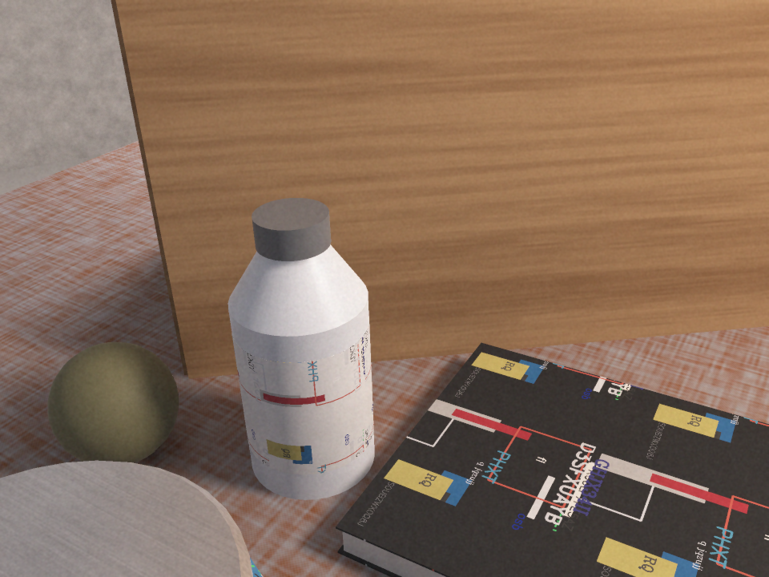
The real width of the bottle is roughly 55 mm.
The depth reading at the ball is 323 mm.
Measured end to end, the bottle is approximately 131 mm.
